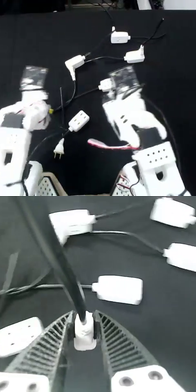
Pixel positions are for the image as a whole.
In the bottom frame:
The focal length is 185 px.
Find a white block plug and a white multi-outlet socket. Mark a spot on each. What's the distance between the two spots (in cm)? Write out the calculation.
White block plug: pixel (117, 289), depth ≈ 22.6 cm
White multi-outlet socket: pixel (14, 337), depth ≈ 20.0 cm
Gap across the image ≈ 12.5 cm
Depth gap = 22.6 - 20.0 = 2.6 cm
Total distance = √(gap across the image² + depth gap²) = √(12.5² + 2.6²) = 12.8 cm
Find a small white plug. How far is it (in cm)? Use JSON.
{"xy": [83, 337], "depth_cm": 12.2}
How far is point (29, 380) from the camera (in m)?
0.07
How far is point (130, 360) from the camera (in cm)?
8.7
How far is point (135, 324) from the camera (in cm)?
23.2
